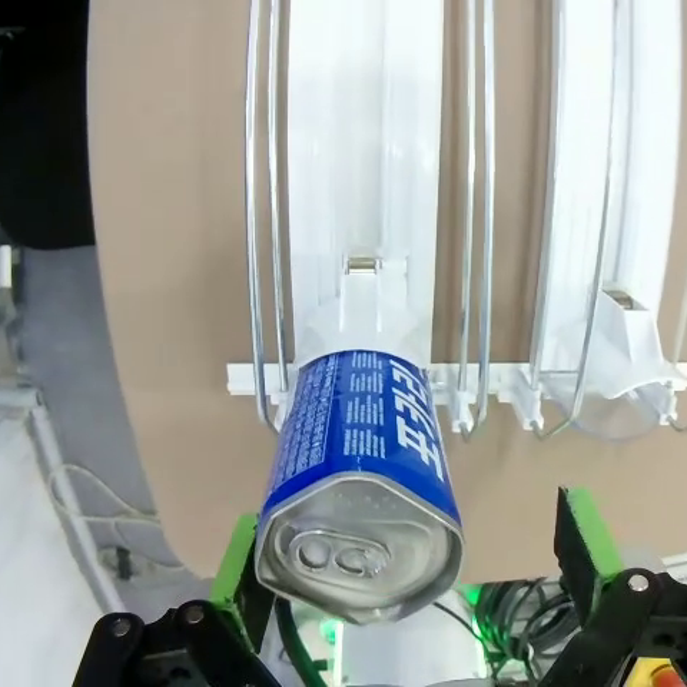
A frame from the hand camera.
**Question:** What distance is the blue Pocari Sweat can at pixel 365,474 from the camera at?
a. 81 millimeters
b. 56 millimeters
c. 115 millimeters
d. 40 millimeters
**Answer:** c

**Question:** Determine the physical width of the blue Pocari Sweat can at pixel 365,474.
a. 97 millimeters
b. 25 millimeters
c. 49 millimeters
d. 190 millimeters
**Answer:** c

